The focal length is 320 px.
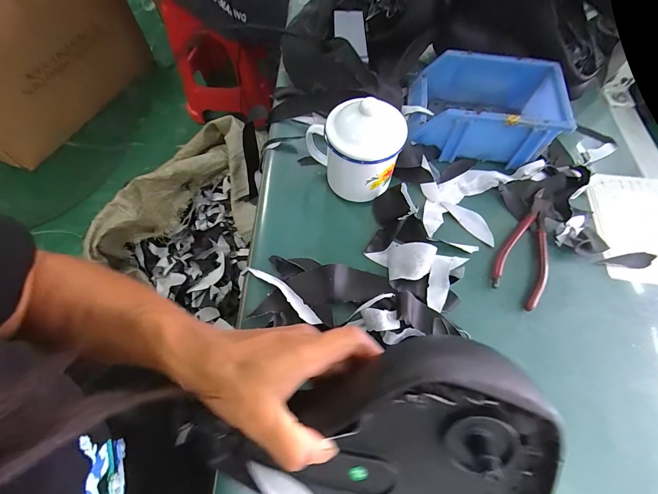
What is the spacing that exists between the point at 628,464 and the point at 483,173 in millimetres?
321

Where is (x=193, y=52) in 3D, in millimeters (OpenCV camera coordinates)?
(-674, -965, 1602)

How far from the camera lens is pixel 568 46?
1.352 ft

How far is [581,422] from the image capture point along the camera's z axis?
0.291 m

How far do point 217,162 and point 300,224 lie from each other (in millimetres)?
587

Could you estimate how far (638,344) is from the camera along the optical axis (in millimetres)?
329

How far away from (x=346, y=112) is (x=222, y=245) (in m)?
0.619

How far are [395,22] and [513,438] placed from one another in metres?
0.505

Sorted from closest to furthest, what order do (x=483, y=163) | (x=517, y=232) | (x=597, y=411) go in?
(x=597, y=411) < (x=517, y=232) < (x=483, y=163)

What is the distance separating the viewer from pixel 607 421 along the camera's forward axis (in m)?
0.292

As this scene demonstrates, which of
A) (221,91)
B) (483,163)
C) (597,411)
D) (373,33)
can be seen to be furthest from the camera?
(221,91)

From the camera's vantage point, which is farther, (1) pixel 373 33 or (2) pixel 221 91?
(2) pixel 221 91

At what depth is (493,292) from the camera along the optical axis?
13.75 inches

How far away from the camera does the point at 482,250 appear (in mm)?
372

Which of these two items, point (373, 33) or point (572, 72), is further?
point (373, 33)

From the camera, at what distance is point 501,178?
41.2 cm

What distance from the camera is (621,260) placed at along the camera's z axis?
37.0 cm

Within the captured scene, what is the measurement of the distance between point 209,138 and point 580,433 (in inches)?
38.30

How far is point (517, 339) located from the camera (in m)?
0.329

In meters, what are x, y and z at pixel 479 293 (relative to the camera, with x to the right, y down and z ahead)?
(0.161, 0.051, 0.347)

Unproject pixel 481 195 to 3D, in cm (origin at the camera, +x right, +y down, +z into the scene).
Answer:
(19.3, -6.5, 40.9)

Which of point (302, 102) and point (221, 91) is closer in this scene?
point (302, 102)

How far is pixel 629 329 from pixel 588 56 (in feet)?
1.117
